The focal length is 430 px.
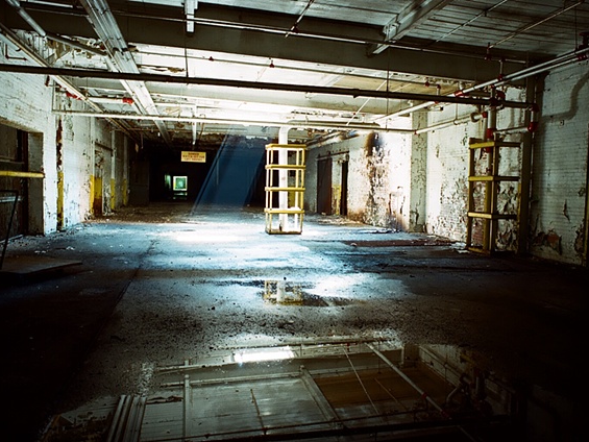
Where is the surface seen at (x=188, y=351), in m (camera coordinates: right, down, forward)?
(-0.71, 0.87, 2.90)

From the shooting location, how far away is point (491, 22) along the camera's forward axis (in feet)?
19.6

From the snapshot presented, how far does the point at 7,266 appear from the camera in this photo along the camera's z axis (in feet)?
16.5

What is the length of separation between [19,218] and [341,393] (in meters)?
8.33

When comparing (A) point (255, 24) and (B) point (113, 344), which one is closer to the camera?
(B) point (113, 344)

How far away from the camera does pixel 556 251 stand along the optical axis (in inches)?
281

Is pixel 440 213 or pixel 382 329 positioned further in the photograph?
pixel 440 213

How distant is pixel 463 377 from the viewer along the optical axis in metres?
2.58

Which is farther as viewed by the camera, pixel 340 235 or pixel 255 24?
pixel 340 235

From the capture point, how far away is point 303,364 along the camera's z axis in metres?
2.72

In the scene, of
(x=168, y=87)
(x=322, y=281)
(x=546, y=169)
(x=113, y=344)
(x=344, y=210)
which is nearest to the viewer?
(x=113, y=344)

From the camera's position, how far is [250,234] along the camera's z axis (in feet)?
34.0

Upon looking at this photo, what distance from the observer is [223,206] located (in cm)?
2269

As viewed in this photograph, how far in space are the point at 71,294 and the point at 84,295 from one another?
15 centimetres

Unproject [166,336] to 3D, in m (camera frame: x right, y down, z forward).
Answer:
(-0.94, 0.85, 3.19)

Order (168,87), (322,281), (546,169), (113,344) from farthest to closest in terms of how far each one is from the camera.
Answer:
(168,87)
(546,169)
(322,281)
(113,344)

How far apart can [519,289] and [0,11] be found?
7539 mm

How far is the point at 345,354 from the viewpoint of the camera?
2892 millimetres

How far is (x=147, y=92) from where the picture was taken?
29.3ft

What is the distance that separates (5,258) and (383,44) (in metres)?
6.03

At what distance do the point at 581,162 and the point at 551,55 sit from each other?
2067 millimetres

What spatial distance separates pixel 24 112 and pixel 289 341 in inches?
285

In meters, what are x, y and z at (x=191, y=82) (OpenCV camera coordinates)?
(-1.39, -1.86, 5.85)
